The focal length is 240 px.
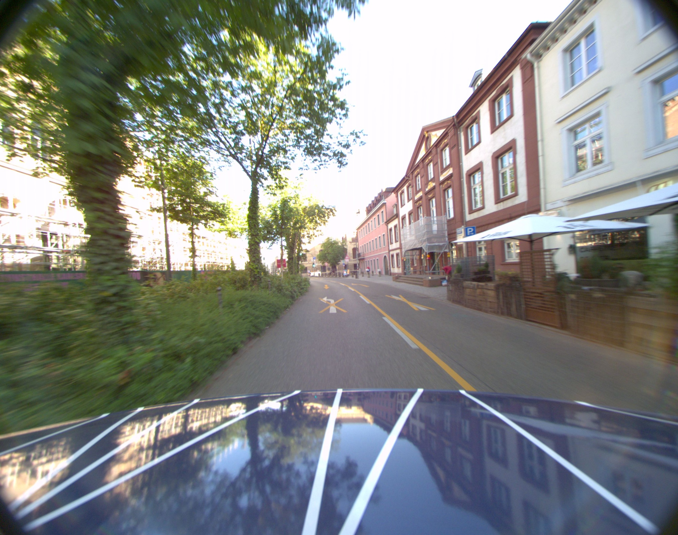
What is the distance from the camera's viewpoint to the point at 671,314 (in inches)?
138

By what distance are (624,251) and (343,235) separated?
205ft

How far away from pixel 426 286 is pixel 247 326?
522 inches

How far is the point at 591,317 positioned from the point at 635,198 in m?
5.76

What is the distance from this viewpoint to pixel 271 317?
274 inches

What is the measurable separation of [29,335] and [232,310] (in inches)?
145

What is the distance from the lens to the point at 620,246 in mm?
11888

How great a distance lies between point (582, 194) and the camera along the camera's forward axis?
340 inches

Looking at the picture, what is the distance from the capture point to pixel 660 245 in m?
6.74

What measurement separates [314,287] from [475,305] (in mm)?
15251

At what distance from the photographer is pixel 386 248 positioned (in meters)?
36.6

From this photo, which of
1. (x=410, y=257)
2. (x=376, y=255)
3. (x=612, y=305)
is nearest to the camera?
(x=612, y=305)

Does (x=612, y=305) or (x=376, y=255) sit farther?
(x=376, y=255)

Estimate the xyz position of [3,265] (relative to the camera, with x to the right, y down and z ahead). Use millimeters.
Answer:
(-21780, -285, 15378)

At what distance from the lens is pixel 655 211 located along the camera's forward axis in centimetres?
375

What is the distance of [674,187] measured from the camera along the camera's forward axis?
6366 millimetres

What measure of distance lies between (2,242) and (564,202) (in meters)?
31.2

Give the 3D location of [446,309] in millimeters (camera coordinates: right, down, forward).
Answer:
(4126, 1544, 9257)

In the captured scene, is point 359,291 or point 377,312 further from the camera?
point 359,291

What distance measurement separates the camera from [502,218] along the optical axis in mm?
12433

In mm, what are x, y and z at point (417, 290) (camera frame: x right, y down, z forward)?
(5057, 1359, 15677)

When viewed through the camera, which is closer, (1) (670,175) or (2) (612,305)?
(2) (612,305)

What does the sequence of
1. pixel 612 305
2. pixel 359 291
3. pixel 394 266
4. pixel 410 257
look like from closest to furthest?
pixel 612 305, pixel 359 291, pixel 410 257, pixel 394 266
